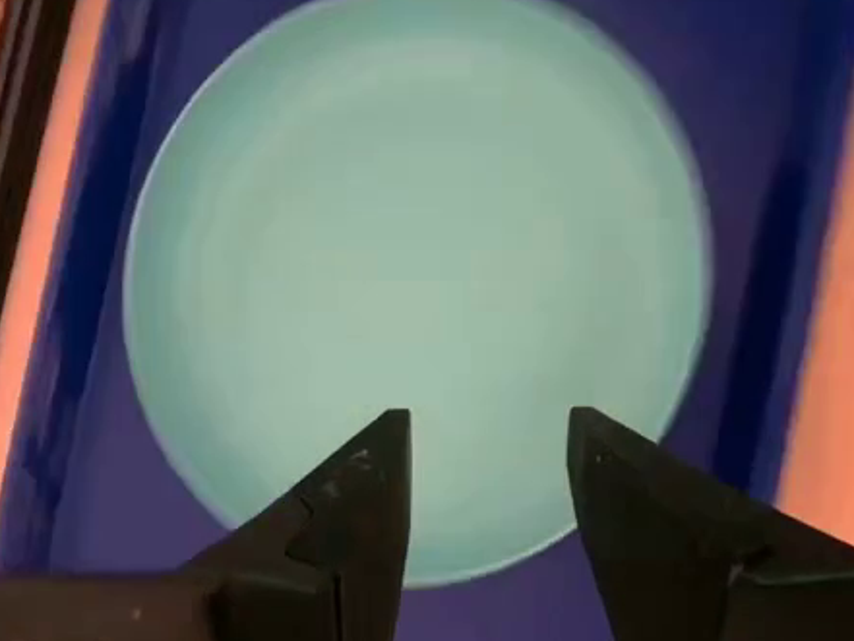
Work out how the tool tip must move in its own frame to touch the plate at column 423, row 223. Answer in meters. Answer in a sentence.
Measured from the fingertips in the gripper frame, the plate at column 423, row 223 lies 0.021 m to the left, 0.001 m up and 0.189 m forward.
